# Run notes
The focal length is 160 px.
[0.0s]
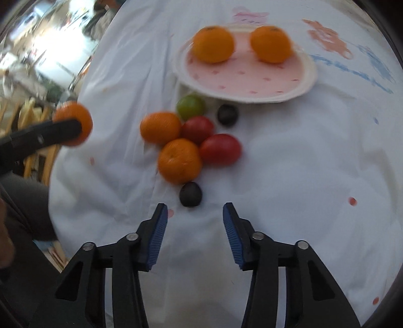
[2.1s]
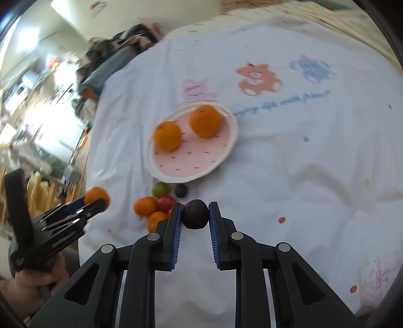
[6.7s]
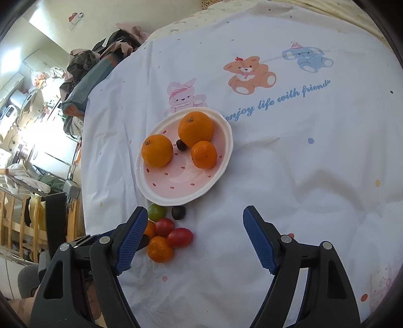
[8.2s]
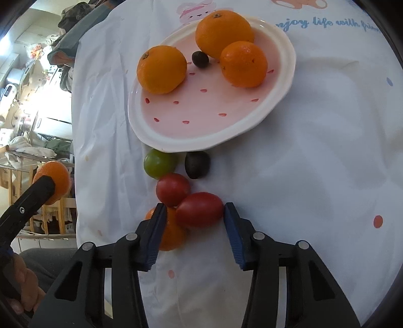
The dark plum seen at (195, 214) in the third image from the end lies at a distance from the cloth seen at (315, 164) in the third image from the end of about 0.19 m.
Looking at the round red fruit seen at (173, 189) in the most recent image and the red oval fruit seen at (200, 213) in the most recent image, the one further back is the round red fruit.
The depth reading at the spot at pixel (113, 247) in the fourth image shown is 0.07 m.
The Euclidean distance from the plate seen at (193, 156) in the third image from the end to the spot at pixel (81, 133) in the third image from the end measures 2.78 m.
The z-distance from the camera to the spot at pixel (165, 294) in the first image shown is 0.11 m.
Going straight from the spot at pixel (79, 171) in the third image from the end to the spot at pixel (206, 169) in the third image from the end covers 2.05 m.
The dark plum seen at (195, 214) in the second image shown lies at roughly 0.11 m from the camera.
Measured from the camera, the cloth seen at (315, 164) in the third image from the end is 0.18 m away.
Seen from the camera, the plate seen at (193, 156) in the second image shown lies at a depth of 0.30 m.
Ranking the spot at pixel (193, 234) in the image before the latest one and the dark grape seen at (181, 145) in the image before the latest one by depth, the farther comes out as the dark grape seen at (181, 145) in the image before the latest one.
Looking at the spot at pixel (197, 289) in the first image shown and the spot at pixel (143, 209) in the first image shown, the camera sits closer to the spot at pixel (197, 289) in the first image shown.
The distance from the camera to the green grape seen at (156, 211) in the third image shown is 0.24 m.
